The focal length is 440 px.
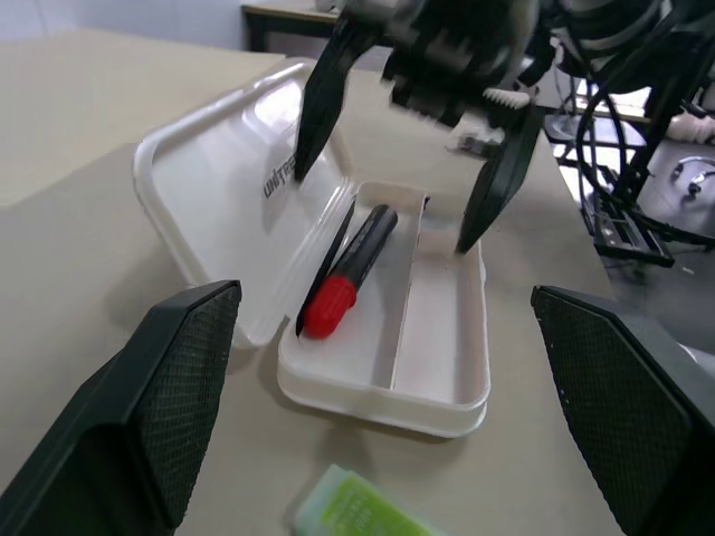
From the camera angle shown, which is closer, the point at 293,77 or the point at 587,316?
the point at 587,316

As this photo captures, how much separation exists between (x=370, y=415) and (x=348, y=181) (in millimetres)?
201

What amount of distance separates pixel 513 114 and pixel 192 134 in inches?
5.63

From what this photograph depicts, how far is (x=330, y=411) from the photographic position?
18.0cm

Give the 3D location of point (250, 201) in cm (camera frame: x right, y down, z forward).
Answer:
(-5.0, -3.2, 20.9)

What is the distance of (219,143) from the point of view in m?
0.195

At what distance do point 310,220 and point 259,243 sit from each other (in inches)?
2.53

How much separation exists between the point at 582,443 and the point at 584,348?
0.057ft

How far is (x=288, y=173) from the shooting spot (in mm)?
248

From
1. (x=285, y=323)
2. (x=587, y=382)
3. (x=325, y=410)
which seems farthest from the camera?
(x=285, y=323)

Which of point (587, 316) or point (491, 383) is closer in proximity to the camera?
point (587, 316)

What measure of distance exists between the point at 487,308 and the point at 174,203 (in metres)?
0.164

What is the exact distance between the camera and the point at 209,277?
0.565ft

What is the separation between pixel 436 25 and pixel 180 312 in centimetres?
17.7

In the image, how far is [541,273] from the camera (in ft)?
0.894

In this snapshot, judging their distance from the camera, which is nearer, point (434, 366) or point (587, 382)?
point (587, 382)

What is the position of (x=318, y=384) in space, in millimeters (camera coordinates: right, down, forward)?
(-15, 46, 176)

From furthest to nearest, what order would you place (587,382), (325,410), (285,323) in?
(285,323)
(325,410)
(587,382)

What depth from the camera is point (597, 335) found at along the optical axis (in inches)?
3.02

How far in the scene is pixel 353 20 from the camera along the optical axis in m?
0.206

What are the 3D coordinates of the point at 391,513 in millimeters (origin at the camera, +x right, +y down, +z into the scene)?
(11, 75, 135)

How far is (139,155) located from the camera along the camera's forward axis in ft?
0.496

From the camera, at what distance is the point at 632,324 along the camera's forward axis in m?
0.072
